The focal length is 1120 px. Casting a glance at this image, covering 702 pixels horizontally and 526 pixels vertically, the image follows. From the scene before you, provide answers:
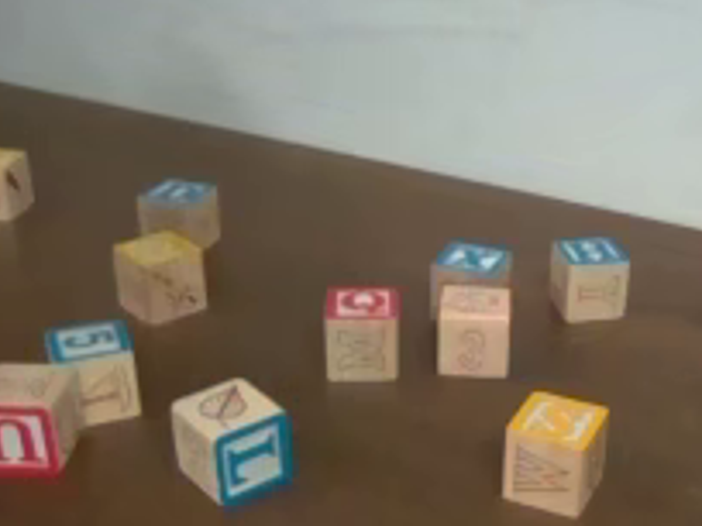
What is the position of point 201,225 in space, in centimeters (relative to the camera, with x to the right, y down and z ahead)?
(-7.6, -1.9, 60.6)

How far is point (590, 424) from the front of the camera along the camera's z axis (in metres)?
0.397

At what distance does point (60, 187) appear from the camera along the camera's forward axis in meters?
0.699

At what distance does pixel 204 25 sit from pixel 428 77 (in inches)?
6.66

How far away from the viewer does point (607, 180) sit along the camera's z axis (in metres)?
0.656

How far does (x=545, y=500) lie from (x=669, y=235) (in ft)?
0.893

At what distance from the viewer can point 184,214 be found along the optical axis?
59.9cm

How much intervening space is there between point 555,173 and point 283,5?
20.7 cm

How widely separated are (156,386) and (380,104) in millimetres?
298

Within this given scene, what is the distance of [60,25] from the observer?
845 mm

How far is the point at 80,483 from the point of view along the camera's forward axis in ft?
1.401

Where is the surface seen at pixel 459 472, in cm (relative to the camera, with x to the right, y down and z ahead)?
(4.2, 8.1, 42.6)

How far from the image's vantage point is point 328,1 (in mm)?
715

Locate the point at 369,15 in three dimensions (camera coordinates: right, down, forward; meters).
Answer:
(0.014, -0.152, 0.704)

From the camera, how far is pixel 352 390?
48.1cm

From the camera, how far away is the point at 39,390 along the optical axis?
42.9 centimetres
